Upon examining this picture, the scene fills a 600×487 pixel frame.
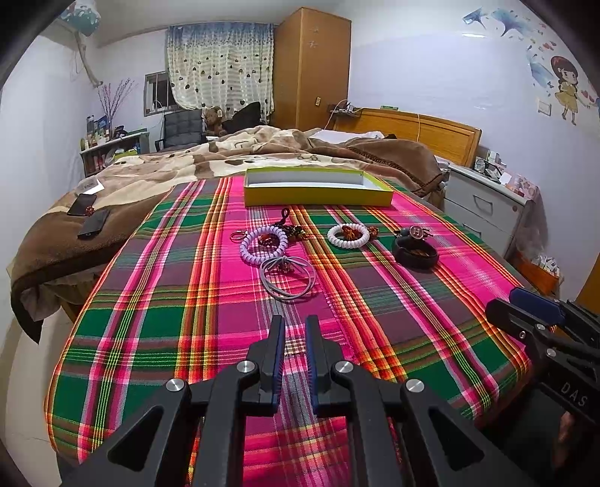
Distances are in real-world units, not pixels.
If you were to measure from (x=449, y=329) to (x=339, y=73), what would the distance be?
2.505 m

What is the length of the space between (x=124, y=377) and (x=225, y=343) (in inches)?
3.36

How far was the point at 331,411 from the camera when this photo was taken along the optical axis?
6.6cm

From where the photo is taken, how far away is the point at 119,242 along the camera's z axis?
0.439 meters

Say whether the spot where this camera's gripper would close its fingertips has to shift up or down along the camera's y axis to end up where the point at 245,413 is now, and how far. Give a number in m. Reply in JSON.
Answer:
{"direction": "down", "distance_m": 0.017}

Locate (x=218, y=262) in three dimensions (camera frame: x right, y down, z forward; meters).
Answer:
(-0.086, 0.000, 0.240)

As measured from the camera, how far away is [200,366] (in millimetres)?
138

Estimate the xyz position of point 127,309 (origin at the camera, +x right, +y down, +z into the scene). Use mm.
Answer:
(-158, 44, 168)

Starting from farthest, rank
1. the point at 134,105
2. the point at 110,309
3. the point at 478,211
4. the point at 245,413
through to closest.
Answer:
the point at 134,105, the point at 478,211, the point at 110,309, the point at 245,413

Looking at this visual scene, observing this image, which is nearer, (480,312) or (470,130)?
(480,312)

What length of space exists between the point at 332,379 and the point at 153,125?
295.2 centimetres

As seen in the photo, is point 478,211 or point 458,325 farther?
point 478,211

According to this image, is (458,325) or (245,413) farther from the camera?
(458,325)

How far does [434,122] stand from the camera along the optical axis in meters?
1.115

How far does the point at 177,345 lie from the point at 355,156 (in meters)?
1.186

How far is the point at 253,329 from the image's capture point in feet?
0.560

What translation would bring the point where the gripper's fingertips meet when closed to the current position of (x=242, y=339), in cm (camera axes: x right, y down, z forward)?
(-4.1, 2.3, 3.1)

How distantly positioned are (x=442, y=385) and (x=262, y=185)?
47.8cm

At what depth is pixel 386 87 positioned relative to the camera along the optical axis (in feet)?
4.653

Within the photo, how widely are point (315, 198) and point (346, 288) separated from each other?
22.0cm

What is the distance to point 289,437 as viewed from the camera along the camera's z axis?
0.341 feet

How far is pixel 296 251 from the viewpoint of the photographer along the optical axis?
0.268 metres

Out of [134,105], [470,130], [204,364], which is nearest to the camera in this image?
[204,364]

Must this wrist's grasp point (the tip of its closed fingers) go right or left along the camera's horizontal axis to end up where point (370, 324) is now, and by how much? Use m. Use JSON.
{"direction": "right", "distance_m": 0.061}

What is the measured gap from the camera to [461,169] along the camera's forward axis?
30.29 inches

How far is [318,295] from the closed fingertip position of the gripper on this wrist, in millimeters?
81

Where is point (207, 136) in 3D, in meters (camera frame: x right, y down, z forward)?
(-0.969, -1.361, 2.094)
